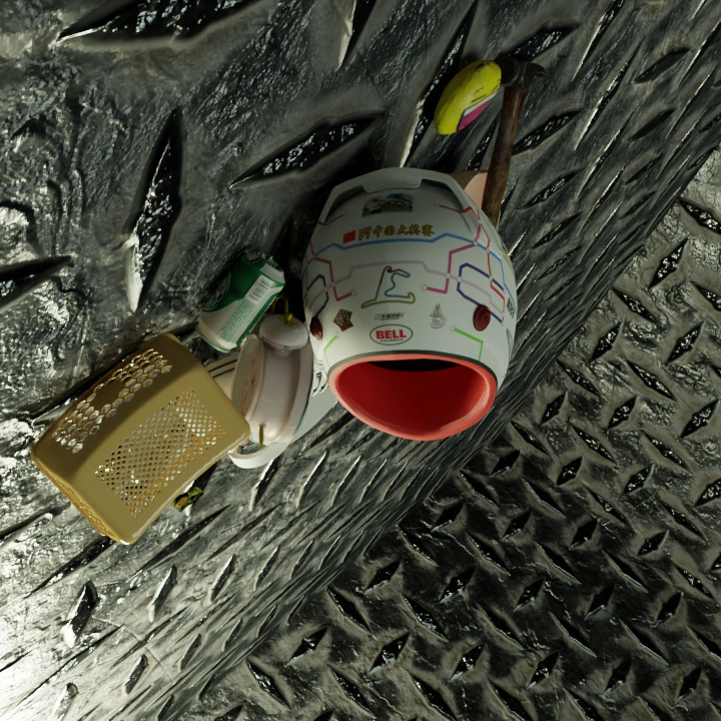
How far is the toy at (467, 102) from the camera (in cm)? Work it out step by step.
Opposite edges: (498, 64), (436, 131)
Actual size across the line of sight ≈ 10.0 cm
Size in pixels = √((498 − 436)² + (131 − 64)²) = 91 px
Focal length ≈ 920 px
Distance from the camera = focal length × actual size ÷ size in pixels = 920 × 10.0 ÷ 91 = 101.1 cm
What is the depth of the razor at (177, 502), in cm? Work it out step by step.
Opposite edges: (132, 513), (202, 486)
Actual size across the line of sight ≈ 9.6 cm
Size in pixels = √((202 − 132)² + (513 − 486)²) = 75 px
Distance from the camera = focal length × actual size ÷ size in pixels = 920 × 9.6 ÷ 75 = 117.8 cm
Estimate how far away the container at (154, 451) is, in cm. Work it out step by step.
Opposite edges: (71, 504), (211, 376)
Actual size across the line of sight ≈ 18.6 cm
Size in pixels = √((211 − 71)² + (504 − 376)²) = 190 px
Distance from the camera = focal length × actual size ÷ size in pixels = 920 × 18.6 ÷ 190 = 90.1 cm
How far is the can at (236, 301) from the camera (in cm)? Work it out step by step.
Opposite edges: (270, 259), (208, 344)
Actual size across the line of sight ≈ 10.7 cm
Size in pixels = √((270 − 208)² + (344 − 259)²) = 105 px
Distance from the camera = focal length × actual size ÷ size in pixels = 920 × 10.7 ÷ 105 = 93.8 cm
